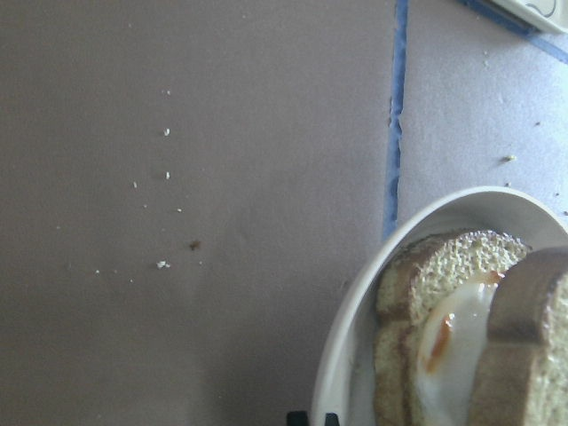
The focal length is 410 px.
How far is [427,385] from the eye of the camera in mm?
160

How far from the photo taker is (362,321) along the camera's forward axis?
173mm

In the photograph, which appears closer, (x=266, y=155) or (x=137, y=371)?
(x=137, y=371)

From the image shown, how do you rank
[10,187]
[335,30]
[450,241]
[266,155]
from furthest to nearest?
[335,30] > [266,155] > [450,241] > [10,187]

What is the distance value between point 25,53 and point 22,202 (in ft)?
0.189

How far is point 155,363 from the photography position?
16.7cm

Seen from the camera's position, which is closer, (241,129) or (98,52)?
(98,52)

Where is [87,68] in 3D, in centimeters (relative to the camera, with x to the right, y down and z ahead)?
(-8.0, -5.9, 16.7)

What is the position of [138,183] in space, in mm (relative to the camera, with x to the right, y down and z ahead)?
(-61, -13, 171)

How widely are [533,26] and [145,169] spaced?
12.59 inches

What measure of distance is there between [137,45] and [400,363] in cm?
17.1

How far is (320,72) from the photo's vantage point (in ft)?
0.722

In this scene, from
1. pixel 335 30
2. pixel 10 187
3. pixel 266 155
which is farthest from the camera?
pixel 335 30

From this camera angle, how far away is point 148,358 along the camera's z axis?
0.166 meters

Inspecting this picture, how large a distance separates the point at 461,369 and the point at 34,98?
0.194 metres

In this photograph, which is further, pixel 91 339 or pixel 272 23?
pixel 272 23

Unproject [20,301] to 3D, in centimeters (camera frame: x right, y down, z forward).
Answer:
(-9.5, 3.1, 14.8)

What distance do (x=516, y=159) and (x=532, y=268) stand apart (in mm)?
159

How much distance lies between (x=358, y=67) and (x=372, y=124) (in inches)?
1.31

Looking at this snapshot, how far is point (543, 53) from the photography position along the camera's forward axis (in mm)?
323

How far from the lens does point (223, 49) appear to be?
195 millimetres

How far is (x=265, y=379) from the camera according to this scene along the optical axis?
0.187m

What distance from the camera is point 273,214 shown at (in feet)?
0.649
